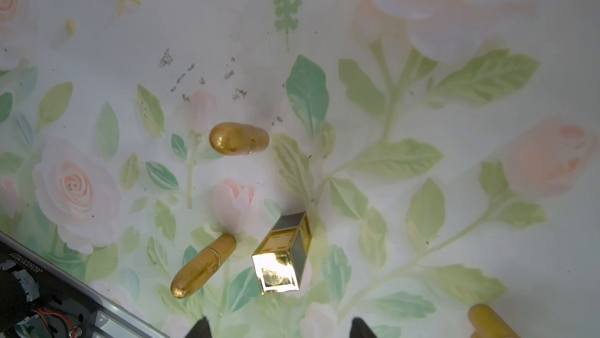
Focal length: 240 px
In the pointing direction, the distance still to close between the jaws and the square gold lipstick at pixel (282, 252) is 43 mm.
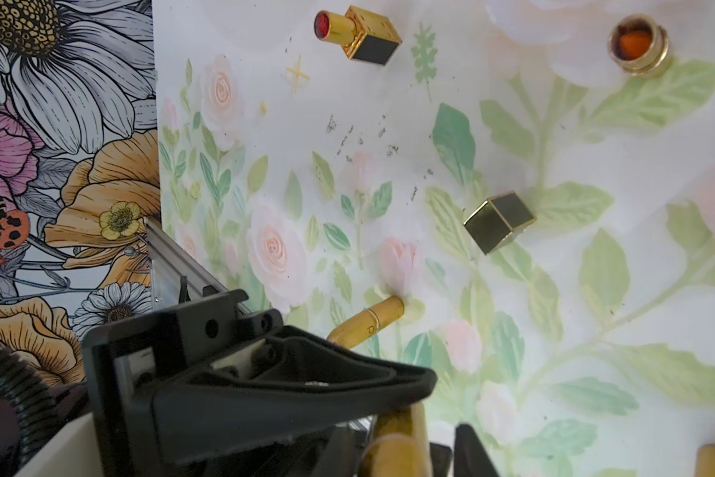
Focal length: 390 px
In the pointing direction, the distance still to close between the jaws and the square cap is 131 mm.
